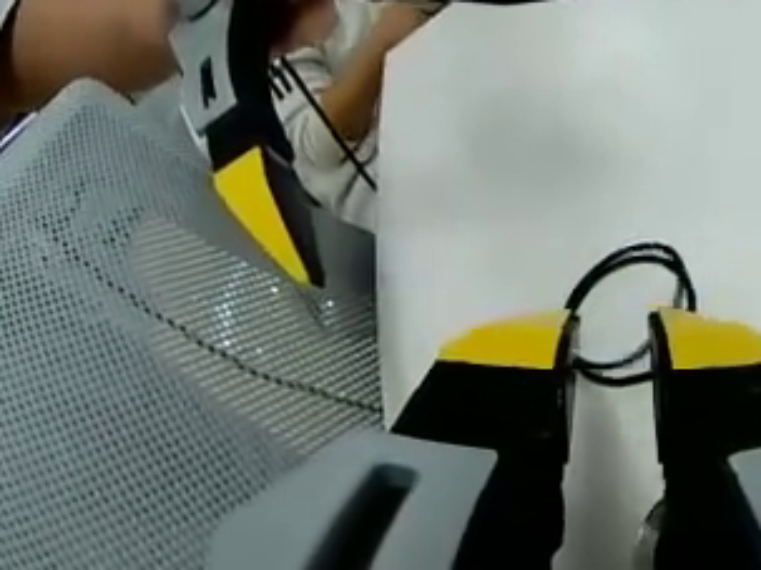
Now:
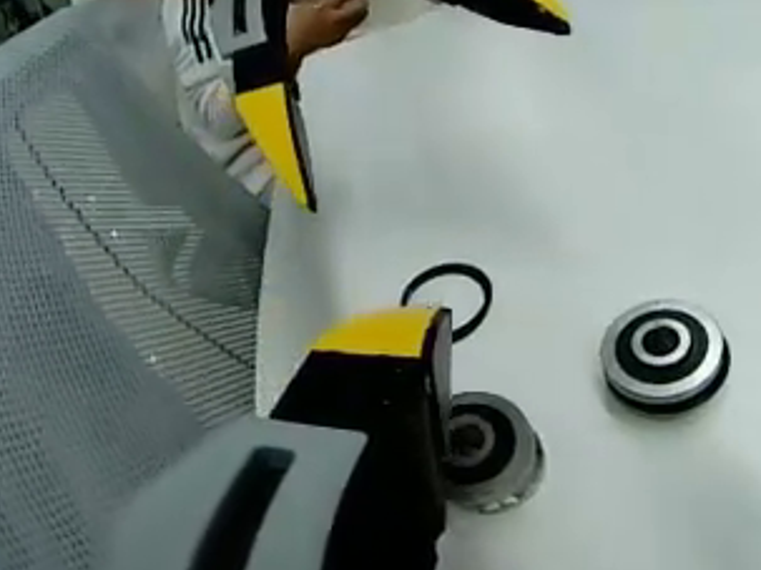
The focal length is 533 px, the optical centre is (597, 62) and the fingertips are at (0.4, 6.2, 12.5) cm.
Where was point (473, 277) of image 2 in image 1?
[656, 261]
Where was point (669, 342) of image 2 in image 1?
out of view
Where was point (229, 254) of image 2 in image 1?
[338, 300]
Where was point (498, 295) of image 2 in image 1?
[696, 272]
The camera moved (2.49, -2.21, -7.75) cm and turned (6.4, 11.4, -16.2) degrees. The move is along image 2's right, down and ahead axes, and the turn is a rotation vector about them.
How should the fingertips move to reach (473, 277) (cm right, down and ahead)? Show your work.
Match in image 1: (656, 261)
Lens distortion: too large to triangulate
Depth ≈ 22.4 cm
Right of the camera ≈ -5.7 cm
Down from the camera ≈ 9.8 cm
Offset = (right, down, depth) - fingertips = (-5.7, 9.8, 22.4) - (0.4, 6.2, 12.5) = (-6.1, 3.6, 9.9) cm
Between the fingers? no
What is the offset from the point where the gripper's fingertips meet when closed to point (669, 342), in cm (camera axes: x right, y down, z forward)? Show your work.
Match in image 1: out of view, so can't triangulate
Depth ≈ 15.9 cm
Right of the camera ≈ 2.4 cm
Down from the camera ≈ 9.3 cm
Offset = (right, down, depth) - fingertips = (2.4, 9.3, 15.9) - (0.4, 6.2, 12.5) = (2.0, 3.1, 3.4) cm
Between the fingers? no
